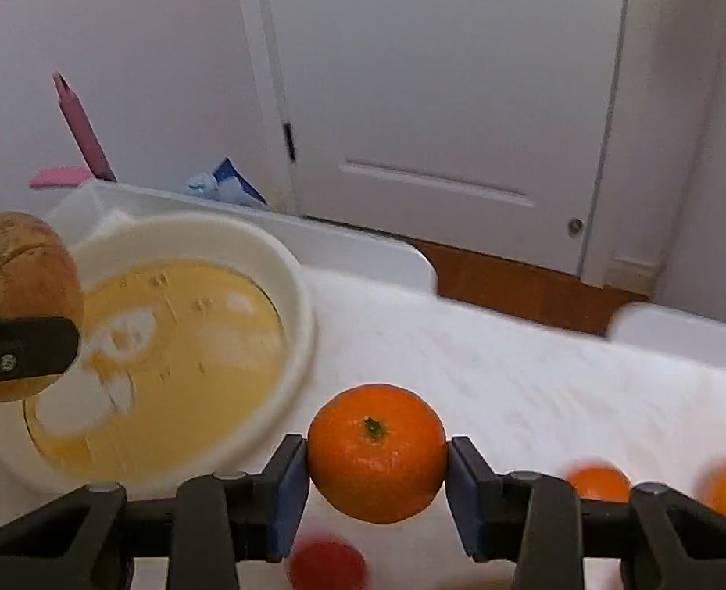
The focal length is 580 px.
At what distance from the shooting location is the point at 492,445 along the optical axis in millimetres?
271

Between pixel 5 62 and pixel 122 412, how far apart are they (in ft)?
2.371

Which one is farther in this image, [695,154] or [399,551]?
[695,154]

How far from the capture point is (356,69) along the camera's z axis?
1.231 m

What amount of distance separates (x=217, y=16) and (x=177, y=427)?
112.0 centimetres

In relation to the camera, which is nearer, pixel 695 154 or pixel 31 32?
pixel 31 32

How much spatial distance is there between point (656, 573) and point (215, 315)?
30.4 cm

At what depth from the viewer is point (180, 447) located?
278mm

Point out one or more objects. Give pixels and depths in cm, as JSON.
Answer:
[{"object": "cream oval dish", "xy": [280, 277], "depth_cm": 33.2}, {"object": "bench", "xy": [521, 378], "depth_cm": 29.6}]

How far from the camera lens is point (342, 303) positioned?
1.125 feet

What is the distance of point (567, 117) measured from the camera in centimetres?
110.7

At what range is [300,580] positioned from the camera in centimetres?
21.4

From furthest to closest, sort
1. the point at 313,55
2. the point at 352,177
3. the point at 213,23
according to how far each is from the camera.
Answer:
the point at 352,177 > the point at 313,55 > the point at 213,23

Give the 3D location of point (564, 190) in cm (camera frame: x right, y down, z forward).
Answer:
(44.8, -23.5, 123.4)

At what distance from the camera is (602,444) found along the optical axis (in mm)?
264

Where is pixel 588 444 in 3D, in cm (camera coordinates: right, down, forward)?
(11.1, 7.3, 26.6)

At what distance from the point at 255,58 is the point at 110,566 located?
4.515ft

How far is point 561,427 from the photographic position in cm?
27.4
